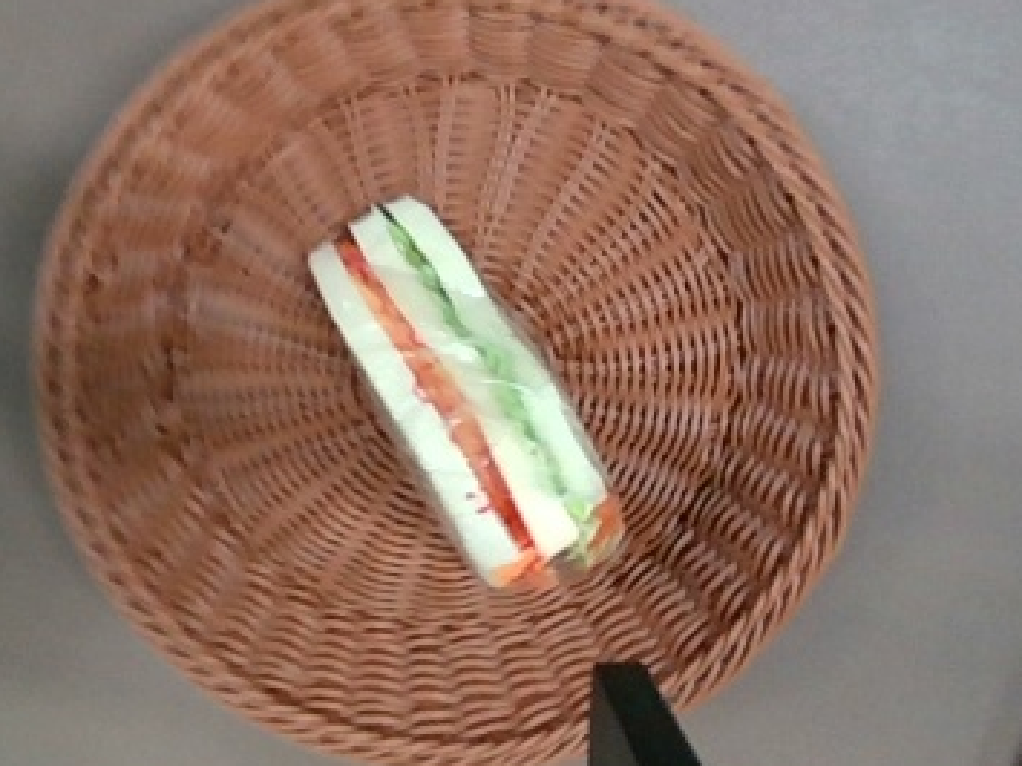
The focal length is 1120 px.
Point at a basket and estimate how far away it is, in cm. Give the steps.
Position in the image: (637, 197)
Endpoints: (69, 528), (835, 197)
Size in pixels = √((835 − 69)² + (528 − 197)²) = 834 px
True size ≈ 29.2 cm
Depth = focal length × true size ÷ size in pixels = 1120 × 29.2 ÷ 834 = 39.2 cm
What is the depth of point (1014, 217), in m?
0.419
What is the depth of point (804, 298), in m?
0.388
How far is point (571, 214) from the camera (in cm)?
41.5
